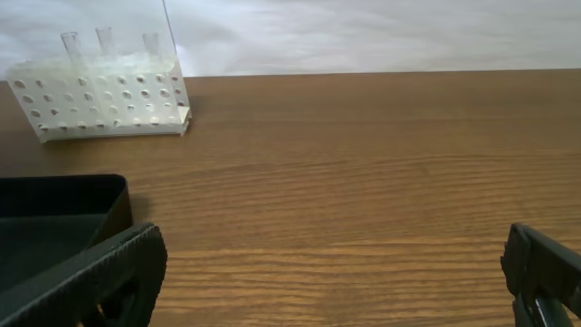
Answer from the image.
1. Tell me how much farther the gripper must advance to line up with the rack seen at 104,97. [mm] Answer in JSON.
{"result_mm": 292}
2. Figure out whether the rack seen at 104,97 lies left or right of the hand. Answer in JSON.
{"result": "left"}
